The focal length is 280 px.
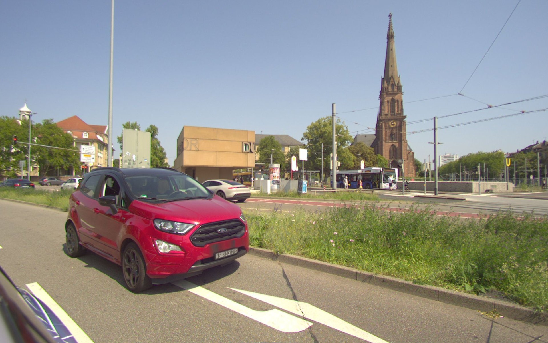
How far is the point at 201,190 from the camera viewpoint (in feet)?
16.7

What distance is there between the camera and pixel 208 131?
35475mm

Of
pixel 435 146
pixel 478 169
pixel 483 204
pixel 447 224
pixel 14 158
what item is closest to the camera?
pixel 447 224

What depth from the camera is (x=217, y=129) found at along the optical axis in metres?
35.8

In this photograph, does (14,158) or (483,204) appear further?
(14,158)

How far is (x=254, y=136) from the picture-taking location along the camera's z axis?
37.6 m

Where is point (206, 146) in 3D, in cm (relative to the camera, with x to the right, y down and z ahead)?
(-782, -291, 3529)

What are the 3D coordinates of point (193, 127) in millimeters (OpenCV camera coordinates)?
(-9284, -5055, 34785)

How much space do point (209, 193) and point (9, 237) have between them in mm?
5797

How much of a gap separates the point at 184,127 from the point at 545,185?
59893 mm

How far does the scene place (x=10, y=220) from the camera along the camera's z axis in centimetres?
1004

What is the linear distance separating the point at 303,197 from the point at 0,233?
1494 centimetres

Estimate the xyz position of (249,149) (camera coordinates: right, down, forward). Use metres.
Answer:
(-2.71, -2.69, 37.36)

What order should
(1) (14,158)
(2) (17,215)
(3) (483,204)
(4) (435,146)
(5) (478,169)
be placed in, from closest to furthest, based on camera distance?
1. (2) (17,215)
2. (3) (483,204)
3. (4) (435,146)
4. (5) (478,169)
5. (1) (14,158)

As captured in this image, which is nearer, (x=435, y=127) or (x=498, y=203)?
(x=498, y=203)

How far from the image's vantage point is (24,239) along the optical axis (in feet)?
22.7

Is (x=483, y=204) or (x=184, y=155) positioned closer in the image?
(x=483, y=204)

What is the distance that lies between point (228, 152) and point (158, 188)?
31.1 meters

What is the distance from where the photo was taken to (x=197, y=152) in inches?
1373

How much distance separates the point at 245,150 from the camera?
37.4 metres

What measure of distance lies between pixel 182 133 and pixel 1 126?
7714 centimetres

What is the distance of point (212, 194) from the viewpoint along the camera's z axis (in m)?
4.86

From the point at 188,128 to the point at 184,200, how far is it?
32.1 m
